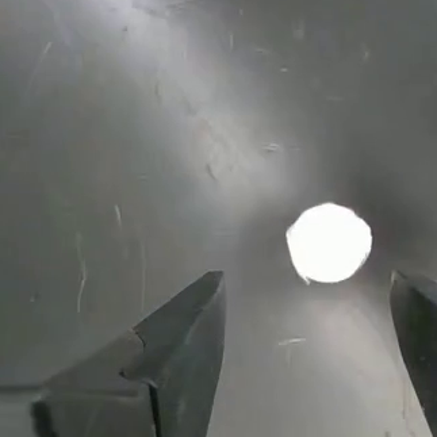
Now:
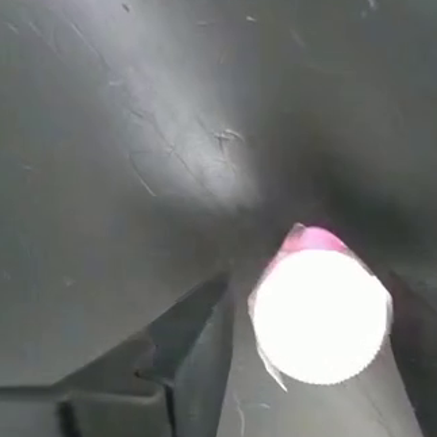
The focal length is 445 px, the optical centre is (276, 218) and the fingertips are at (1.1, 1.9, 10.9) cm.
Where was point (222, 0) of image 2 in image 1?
[264, 57]
